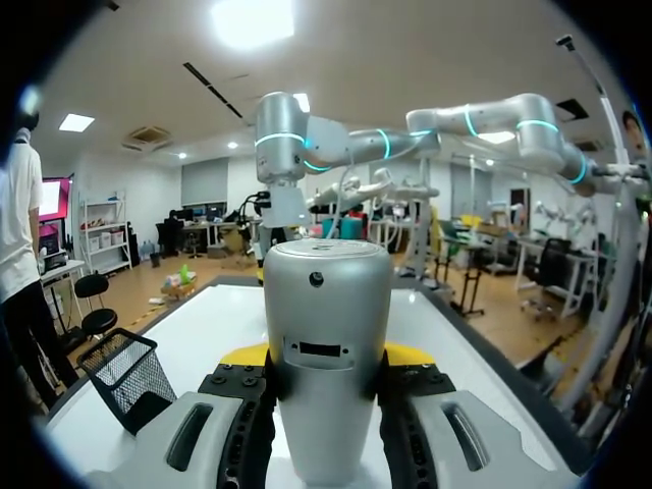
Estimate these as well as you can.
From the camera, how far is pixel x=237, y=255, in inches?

161.9 in.

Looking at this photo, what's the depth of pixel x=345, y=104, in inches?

107.5 in.

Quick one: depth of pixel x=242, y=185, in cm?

474.8 cm.

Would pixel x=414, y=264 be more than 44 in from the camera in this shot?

Yep.

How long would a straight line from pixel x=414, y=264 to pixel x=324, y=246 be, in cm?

226.7 cm.

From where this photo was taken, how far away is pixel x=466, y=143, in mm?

3368 mm.

